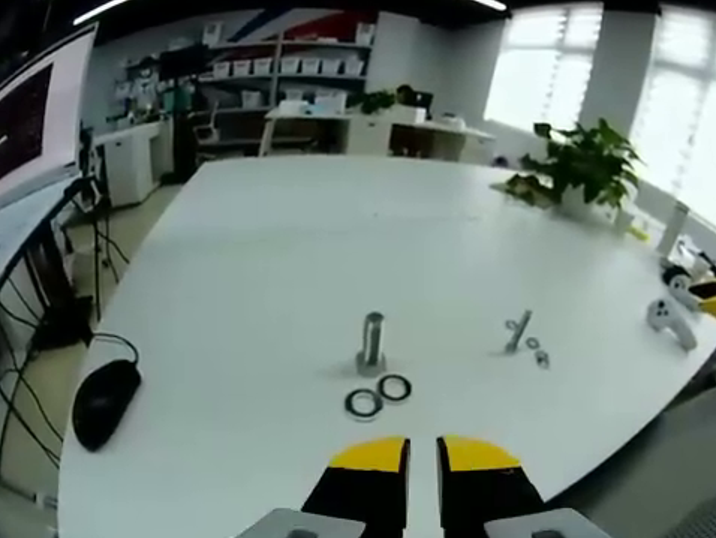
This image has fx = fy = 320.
**Question:** Please identify which of the potted plant at x=577, y=168 and the thick stud at x=372, y=340 is nearest the camera.
**Answer:** The thick stud.

**Question:** Does the thinner stud at x=519, y=330 appear deeper in the image than the large white table at x=292, y=231? Write 1 for yes and 0 for no.
**Answer:** 0

**Question:** Estimate the camera's range to the spot at x=514, y=231. [metres]
**Answer:** Approximately 0.675 m.

**Question:** Assess if the spot at x=256, y=297 is at a larger distance from the camera than the spot at x=605, y=210. Write 1 for yes and 0 for no.
**Answer:** 0

**Question:** Tell me which of the spot at x=313, y=340 and the spot at x=456, y=255 sits nearer to the lens.
**Answer:** The spot at x=313, y=340.

**Question:** Determine the distance from the large white table at x=292, y=231 to the thinner stud at x=519, y=330. [metres]
**Answer:** Approximately 0.420 m.

**Question:** What distance separates the spot at x=538, y=363 from the camera in metres?
**Answer:** Approximately 0.327 m.

**Question:** From the camera, how far is the spot at x=686, y=348 in metres?
**Answer:** Approximately 0.340 m.

